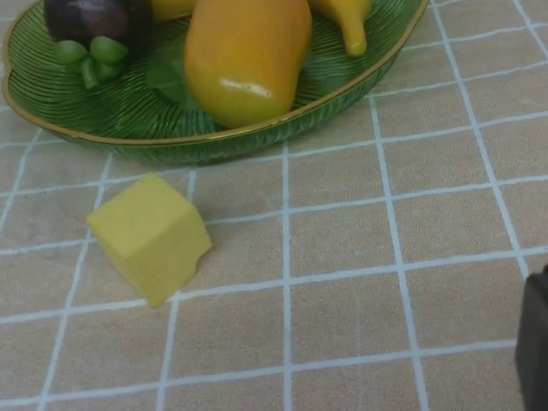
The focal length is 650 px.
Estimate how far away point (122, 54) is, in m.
0.39
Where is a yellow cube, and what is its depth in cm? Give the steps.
Pixel: (150, 237)
Opposite edges: (116, 195), (191, 277)
Size in the image = sqrt((191 - 116)^2 + (277 - 195)^2) = 111 px
True size ≈ 4.7 cm
Depth = focal length * true size / size in the image = 650 * 4.7 / 111 = 27.5 cm
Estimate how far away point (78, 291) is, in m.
0.29
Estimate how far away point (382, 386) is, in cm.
23.4
